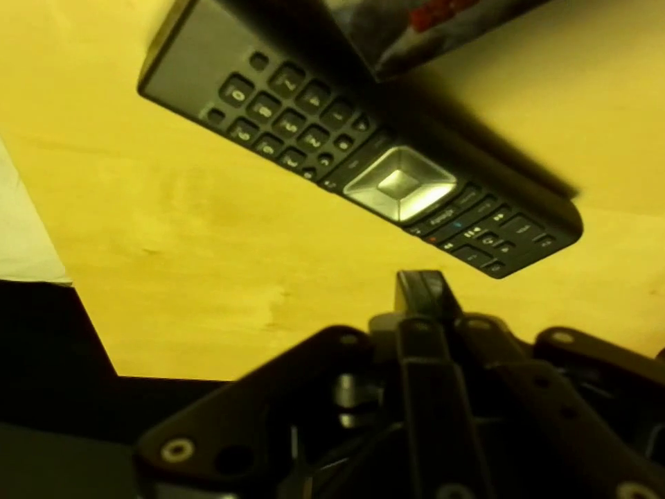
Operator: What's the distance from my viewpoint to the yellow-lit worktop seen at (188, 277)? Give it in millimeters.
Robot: ~296 millimeters
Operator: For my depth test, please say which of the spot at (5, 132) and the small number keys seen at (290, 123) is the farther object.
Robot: The spot at (5, 132)
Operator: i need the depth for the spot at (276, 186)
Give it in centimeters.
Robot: ~23 centimeters
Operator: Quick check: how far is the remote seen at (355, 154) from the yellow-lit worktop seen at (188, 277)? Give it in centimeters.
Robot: ~15 centimeters
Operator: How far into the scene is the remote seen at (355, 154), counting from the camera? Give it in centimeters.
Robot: ~18 centimeters
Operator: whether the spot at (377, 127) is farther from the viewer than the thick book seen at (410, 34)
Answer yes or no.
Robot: Yes
